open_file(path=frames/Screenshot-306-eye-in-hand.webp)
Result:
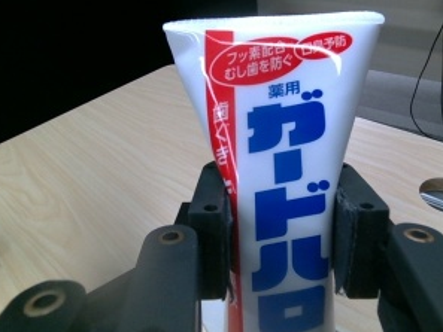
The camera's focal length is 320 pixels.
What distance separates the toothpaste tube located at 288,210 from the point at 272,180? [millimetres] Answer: The distance is about 9 millimetres.
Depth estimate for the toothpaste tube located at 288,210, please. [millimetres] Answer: Around 85 millimetres.
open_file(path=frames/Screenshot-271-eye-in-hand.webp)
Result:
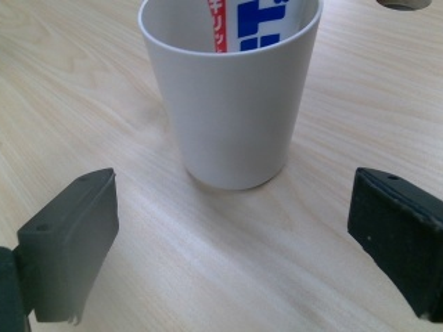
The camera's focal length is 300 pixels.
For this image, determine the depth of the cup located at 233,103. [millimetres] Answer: 123 millimetres from the camera.
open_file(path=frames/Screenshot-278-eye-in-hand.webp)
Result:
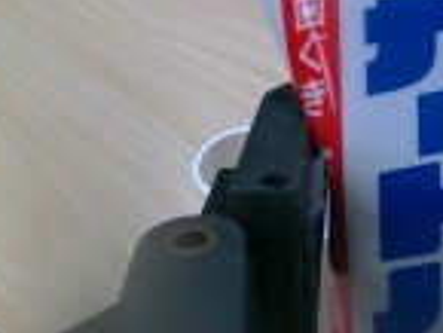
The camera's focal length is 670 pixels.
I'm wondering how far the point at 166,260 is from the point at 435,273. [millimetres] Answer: I'd say 37 millimetres.
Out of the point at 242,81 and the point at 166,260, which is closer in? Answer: The point at 166,260 is closest.
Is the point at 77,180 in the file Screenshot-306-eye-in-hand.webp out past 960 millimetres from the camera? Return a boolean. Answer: False
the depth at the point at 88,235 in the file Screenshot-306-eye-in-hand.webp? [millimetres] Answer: Approximately 343 millimetres.
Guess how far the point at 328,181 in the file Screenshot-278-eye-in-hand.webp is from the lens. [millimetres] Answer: Depth: 87 millimetres.
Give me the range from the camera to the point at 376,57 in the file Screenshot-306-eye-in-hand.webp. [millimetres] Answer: 1405 millimetres from the camera.
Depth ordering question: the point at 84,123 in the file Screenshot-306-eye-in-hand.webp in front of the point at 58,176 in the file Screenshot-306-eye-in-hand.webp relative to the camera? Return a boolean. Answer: False
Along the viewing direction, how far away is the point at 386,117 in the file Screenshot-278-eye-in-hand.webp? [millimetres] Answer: Depth: 81 millimetres.
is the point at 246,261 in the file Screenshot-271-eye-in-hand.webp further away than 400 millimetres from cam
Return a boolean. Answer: False
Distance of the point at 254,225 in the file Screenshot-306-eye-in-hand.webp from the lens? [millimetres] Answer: 87 millimetres.
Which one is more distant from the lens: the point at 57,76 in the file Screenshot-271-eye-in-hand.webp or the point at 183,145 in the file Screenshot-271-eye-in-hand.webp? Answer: Farther: the point at 57,76 in the file Screenshot-271-eye-in-hand.webp
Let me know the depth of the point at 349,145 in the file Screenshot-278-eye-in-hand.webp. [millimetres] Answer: 83 millimetres, roughly.
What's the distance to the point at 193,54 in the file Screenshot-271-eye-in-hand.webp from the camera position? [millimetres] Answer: I'd estimate 104 millimetres.
